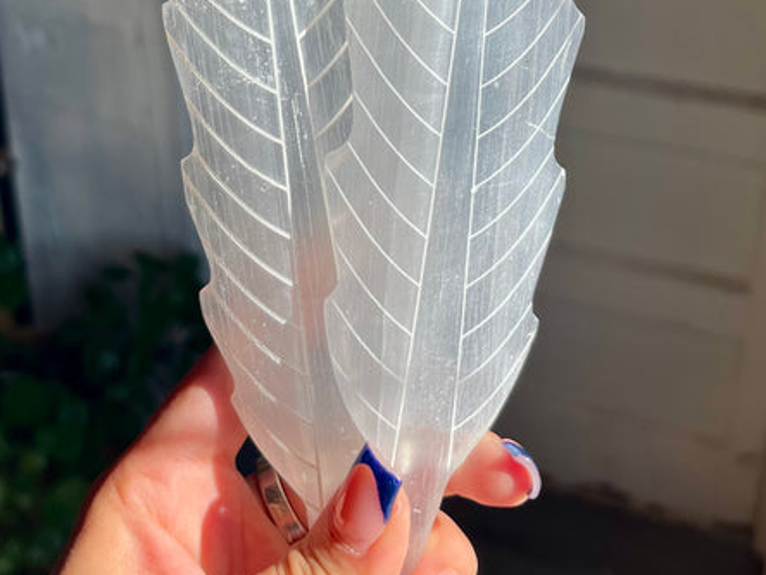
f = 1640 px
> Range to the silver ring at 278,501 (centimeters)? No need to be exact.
34 cm or so.
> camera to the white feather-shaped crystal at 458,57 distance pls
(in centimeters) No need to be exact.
Roughly 29 cm from the viewpoint.
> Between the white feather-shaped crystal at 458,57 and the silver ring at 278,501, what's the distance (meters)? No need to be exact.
Approximately 0.11 m.
